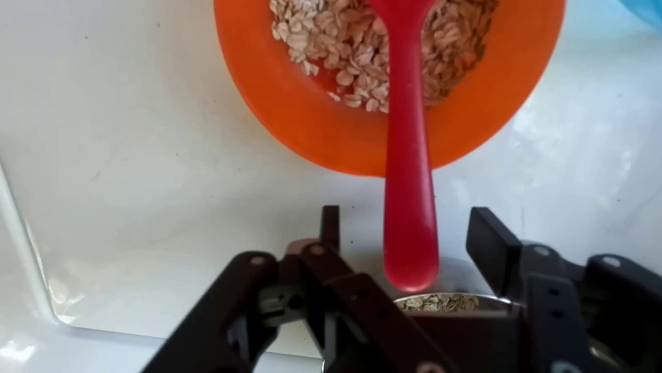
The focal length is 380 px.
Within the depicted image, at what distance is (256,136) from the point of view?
0.205 meters

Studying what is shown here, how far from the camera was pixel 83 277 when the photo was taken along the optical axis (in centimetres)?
26.6

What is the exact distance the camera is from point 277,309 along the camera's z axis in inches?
4.54

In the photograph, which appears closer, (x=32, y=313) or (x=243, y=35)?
(x=243, y=35)

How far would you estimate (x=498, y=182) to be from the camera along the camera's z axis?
0.680ft

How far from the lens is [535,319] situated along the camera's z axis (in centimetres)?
8.5

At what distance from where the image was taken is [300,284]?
116mm

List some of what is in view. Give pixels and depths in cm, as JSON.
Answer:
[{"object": "orange bowl", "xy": [289, 114], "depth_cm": 16.4}]

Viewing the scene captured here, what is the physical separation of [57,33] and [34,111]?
0.049 m

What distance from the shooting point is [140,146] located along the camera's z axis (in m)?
0.213

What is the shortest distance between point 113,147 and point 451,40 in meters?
0.188

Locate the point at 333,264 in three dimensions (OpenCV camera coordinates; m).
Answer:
(0.000, 0.023, 0.115)

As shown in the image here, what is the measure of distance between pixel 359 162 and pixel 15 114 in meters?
0.198

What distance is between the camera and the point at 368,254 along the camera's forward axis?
0.236m

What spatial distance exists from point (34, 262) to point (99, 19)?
182mm

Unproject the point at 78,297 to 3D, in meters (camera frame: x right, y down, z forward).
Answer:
(-0.185, 0.079, 0.276)

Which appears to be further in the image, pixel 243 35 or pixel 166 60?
pixel 166 60

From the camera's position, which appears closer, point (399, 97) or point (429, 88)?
point (399, 97)
